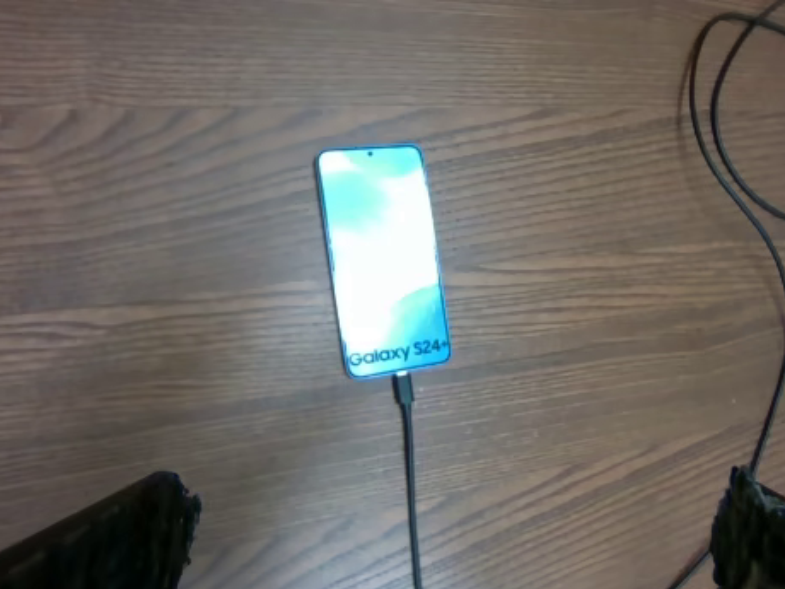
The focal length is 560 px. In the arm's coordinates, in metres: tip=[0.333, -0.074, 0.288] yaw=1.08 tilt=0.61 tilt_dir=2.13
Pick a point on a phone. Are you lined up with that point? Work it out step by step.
Phone: at (374, 181)
Where the gripper would land if lowered straight down: (312, 384)
Offset right in the picture ≈ 0.036 m
Offset up in the picture ≈ 0.141 m
Picture right, in the arm's axes = (cos(yaw), sin(yaw)) = (cos(1.08), sin(1.08)) = (0.471, 0.882)
Picture up, in the arm's axes = (-sin(yaw), cos(yaw)) = (-0.882, 0.471)
Move = offset right × picture right + offset up × picture up = 0.036 × (0.471, 0.882) + 0.141 × (-0.882, 0.471) = (-0.107, 0.098) m
Target = tip + move = (0.333, -0.074) + (-0.107, 0.098) = (0.226, 0.024) m
Length of the move = √((-0.107)² + 0.098²) = 0.145 m
Lined up (within 0.02 m)? 0.145 ≥ 0.02, so no
